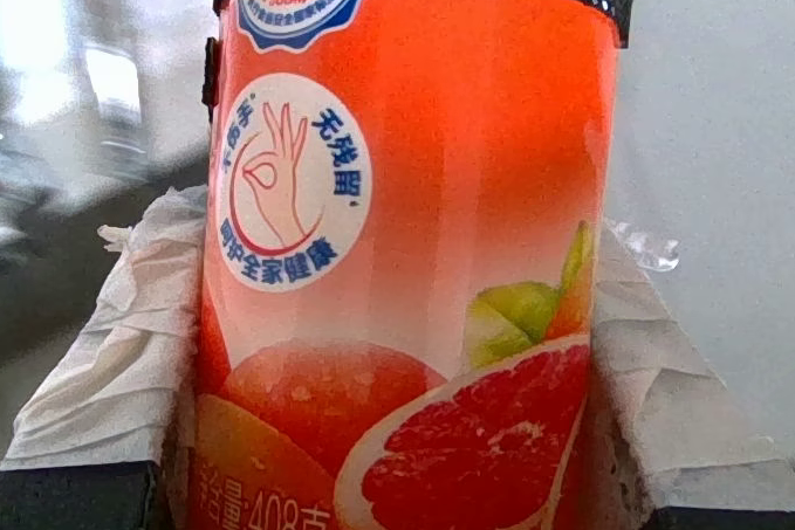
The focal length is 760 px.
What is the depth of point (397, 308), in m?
0.090
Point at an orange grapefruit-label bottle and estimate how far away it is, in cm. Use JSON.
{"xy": [409, 146], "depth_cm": 8.8}
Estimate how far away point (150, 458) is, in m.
0.086
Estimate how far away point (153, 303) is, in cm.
11.0
